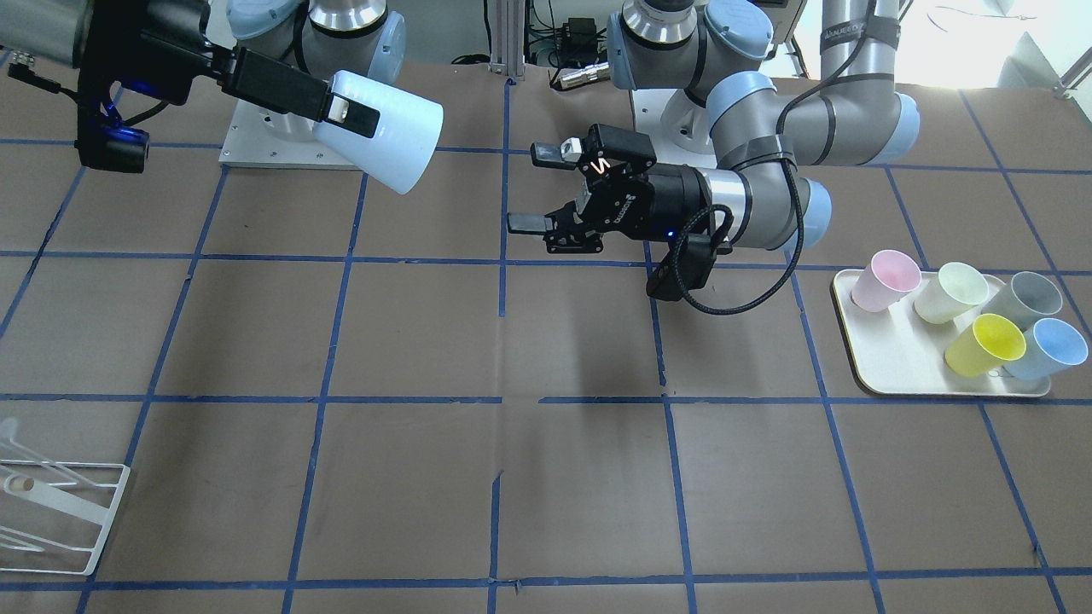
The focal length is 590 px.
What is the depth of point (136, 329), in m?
0.88
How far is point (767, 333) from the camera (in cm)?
93.2
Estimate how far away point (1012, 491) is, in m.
0.82
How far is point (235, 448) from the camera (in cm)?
79.9
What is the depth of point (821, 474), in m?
0.82
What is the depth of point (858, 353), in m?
0.91
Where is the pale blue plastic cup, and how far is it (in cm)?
(406, 145), 47.7 cm
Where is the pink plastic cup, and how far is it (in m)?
(890, 275), 0.939 m
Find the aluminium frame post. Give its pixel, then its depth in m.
(508, 17), 1.091 m
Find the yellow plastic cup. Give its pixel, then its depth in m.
(983, 349), 0.850 m
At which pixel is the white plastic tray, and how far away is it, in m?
(895, 352), 0.917 m
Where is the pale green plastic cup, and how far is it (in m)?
(956, 287), 0.932 m
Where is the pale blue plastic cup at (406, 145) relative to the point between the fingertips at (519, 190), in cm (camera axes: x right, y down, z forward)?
-8.8, -2.3, -6.5
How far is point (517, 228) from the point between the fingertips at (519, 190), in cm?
4.5
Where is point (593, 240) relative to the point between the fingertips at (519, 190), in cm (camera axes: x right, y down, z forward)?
7.2, 3.6, 7.2
